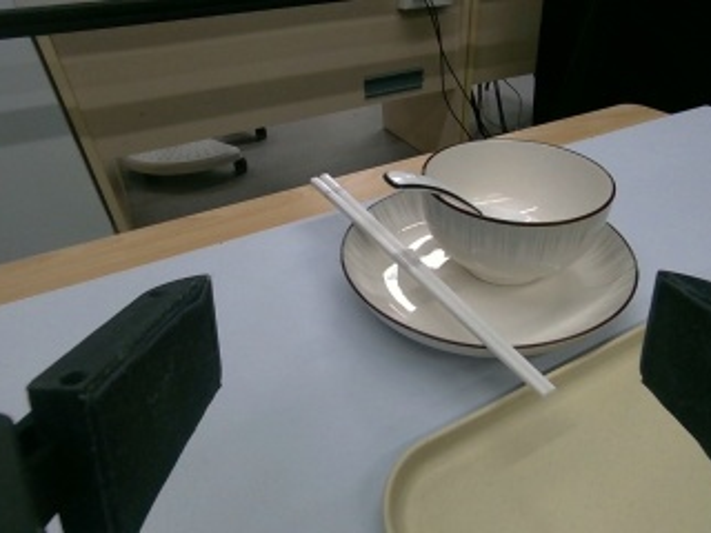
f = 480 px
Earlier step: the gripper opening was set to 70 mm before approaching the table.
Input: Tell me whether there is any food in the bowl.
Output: No, there is no food visible in the bowl.
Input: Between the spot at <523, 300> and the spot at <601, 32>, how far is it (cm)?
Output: 111
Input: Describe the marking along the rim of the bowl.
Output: A thin dark brown line
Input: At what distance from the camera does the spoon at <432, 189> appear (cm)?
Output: 26
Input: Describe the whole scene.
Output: A pale bowl with a spoon in it sits on a matching plate, with a pair of white chopsticks resting across the plate's edge. A beige tray lies in front of them on a light bluish-grey table surface, and two dark gripper fingers show at the sides. Behind the table are wooden furniture panels, some cables and a grey floor.
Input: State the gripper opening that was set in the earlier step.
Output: 70 mm
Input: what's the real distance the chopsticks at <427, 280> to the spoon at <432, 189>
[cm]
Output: 5
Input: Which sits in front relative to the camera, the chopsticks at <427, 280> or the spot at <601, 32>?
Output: chopsticks at <427, 280>
